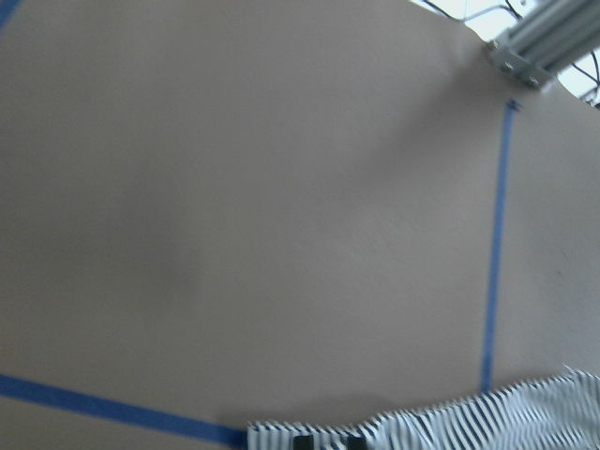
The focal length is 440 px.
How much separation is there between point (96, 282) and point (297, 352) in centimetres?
12.8

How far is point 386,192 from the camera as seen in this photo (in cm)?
33.0

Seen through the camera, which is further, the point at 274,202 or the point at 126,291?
the point at 274,202

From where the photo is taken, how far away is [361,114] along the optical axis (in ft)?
1.106

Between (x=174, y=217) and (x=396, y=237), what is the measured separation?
0.159 m

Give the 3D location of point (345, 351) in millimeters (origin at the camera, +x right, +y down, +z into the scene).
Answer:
(30, 82, 290)

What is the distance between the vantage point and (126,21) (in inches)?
11.25

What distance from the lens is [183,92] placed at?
29.0cm

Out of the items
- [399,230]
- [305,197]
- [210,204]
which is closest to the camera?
[210,204]

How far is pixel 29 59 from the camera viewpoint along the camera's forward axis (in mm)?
259

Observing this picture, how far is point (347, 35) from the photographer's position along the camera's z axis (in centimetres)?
34.8

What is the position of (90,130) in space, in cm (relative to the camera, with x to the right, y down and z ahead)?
(-12.7, -5.9, 26.4)

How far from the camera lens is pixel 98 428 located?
9.22 inches

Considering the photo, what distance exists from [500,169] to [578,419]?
212 millimetres

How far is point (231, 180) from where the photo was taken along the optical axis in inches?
11.32

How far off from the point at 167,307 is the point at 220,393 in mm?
60

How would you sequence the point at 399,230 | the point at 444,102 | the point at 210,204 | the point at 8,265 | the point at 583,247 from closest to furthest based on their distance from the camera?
1. the point at 8,265
2. the point at 210,204
3. the point at 399,230
4. the point at 444,102
5. the point at 583,247

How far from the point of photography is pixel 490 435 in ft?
1.004

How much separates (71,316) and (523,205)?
1.170 feet

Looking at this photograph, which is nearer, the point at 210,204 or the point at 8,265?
the point at 8,265

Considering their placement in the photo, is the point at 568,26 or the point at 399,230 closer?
the point at 399,230

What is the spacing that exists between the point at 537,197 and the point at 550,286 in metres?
0.079

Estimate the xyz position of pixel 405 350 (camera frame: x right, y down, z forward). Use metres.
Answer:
(0.074, 0.086, 0.306)
